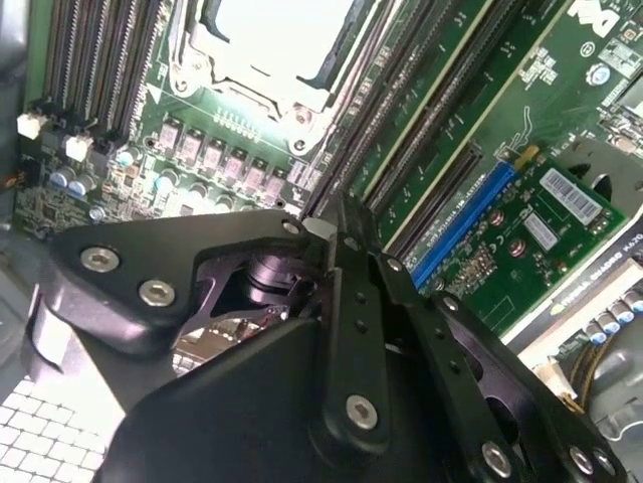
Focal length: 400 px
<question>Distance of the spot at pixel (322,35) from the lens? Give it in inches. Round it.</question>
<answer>6 in.</answer>
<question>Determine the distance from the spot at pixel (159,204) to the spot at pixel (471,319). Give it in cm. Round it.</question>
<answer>roughly 16 cm</answer>
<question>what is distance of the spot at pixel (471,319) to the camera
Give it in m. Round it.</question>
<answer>Depth: 0.12 m.</answer>
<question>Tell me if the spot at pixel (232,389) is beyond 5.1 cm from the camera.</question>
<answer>Yep</answer>
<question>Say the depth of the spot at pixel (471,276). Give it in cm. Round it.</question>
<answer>Looks like 17 cm.</answer>
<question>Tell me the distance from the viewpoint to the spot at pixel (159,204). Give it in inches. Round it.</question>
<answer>It's roughly 8 in from the lens.</answer>
